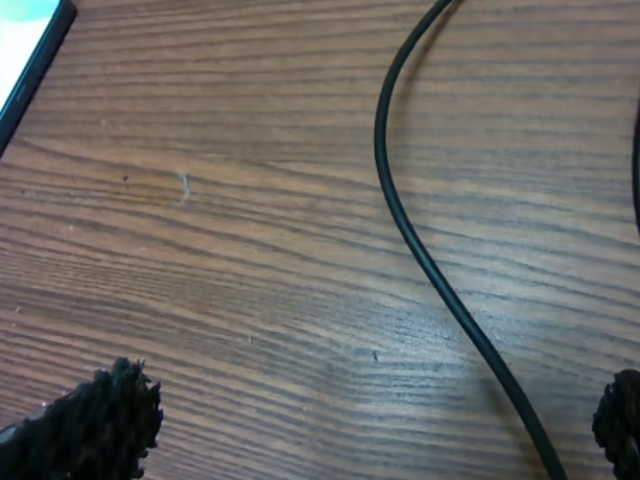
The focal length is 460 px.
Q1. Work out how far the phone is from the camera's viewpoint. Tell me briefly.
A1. About 0.252 metres from the camera.

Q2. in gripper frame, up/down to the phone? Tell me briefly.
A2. Roughly 0.065 metres up.

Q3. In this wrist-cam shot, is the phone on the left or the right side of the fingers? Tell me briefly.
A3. Left, judging by the image.

